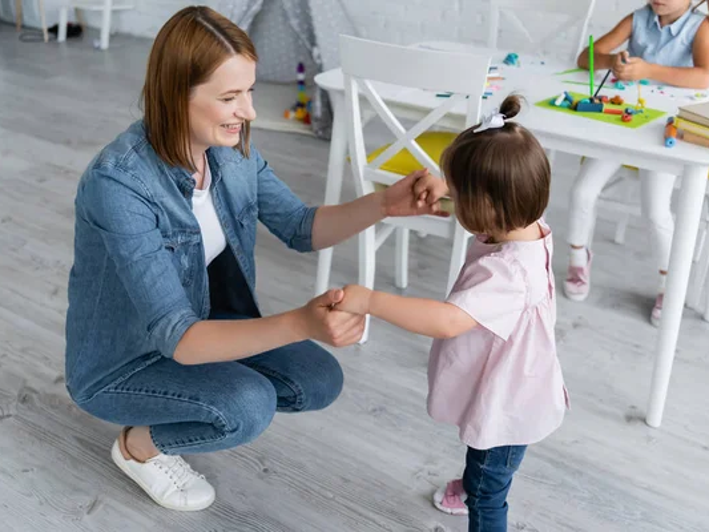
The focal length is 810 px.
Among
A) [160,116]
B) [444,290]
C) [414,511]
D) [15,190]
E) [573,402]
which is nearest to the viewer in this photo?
[160,116]

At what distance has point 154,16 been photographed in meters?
5.02

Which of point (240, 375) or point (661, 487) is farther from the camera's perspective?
point (661, 487)

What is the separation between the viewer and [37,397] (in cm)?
186

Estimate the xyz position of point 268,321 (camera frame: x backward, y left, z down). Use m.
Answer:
(-1.18, 0.13, 0.08)

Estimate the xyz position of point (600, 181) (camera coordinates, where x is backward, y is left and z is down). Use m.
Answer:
(-2.21, -0.67, -0.23)

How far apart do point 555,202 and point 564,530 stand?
159 cm

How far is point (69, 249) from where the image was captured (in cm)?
254

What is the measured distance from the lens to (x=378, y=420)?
5.99ft

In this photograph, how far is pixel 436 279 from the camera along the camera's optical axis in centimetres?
243

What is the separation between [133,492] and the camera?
1.60 meters

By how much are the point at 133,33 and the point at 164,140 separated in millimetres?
4280

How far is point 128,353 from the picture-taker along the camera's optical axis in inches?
54.5

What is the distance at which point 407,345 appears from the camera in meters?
2.10

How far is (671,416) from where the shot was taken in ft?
6.11

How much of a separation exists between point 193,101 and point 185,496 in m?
0.77

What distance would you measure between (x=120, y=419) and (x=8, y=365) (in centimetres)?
69

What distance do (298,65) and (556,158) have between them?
4.27 ft

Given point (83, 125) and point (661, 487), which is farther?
point (83, 125)

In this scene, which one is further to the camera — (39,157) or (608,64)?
(39,157)

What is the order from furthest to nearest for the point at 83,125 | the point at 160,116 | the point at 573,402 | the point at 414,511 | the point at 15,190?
the point at 83,125, the point at 15,190, the point at 573,402, the point at 414,511, the point at 160,116

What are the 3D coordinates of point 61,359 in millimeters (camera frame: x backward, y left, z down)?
(-1997, 723, 232)

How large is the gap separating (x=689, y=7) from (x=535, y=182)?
134cm
